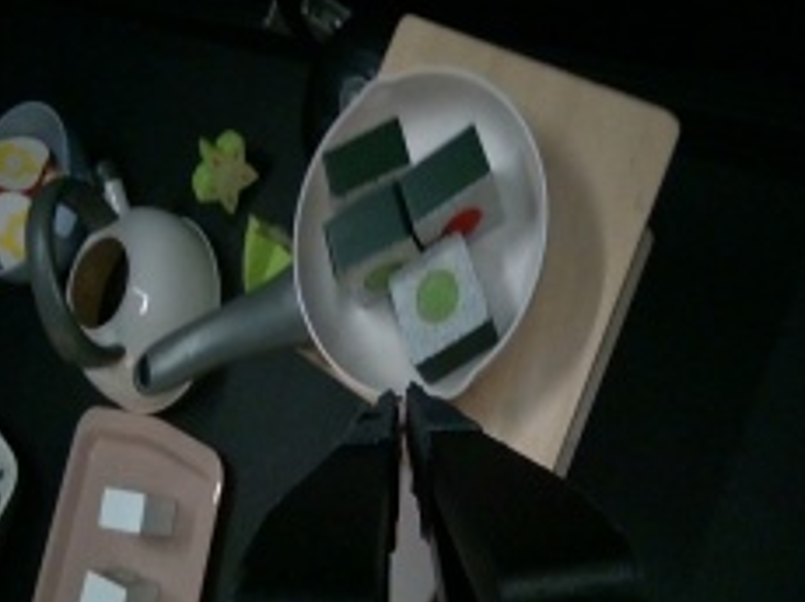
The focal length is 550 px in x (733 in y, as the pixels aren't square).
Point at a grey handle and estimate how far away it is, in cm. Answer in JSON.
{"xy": [229, 327], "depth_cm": 26.7}
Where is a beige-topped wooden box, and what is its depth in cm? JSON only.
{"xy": [614, 169], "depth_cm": 25.2}
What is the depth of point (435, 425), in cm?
11.8
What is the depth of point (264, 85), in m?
0.476
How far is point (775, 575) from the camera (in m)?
0.295
